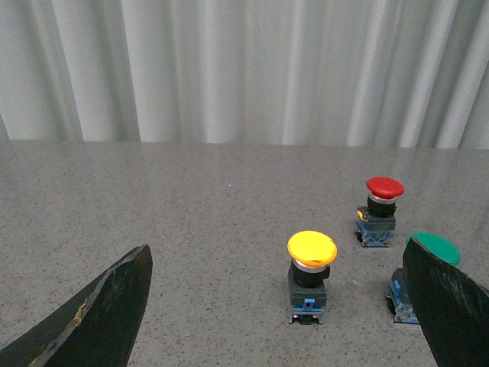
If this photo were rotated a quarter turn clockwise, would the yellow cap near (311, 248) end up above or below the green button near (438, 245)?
above
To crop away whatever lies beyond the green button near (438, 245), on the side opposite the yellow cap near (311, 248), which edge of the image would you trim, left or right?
right
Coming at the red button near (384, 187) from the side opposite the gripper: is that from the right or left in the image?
right
